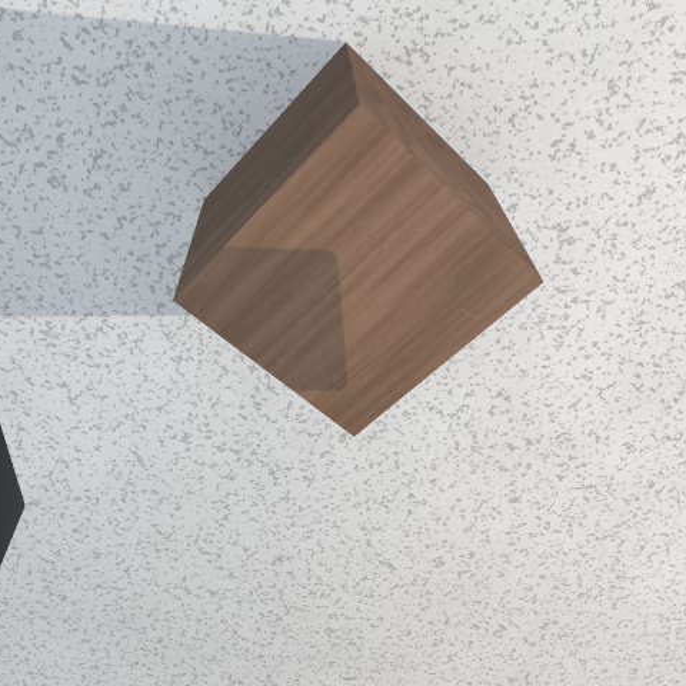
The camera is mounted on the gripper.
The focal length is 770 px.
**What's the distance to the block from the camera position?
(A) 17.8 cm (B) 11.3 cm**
B

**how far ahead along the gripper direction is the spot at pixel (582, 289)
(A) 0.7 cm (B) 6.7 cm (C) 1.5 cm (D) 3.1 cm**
B

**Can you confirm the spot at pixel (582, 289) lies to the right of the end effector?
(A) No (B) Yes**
B

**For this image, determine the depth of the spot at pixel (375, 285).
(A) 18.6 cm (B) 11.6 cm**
B

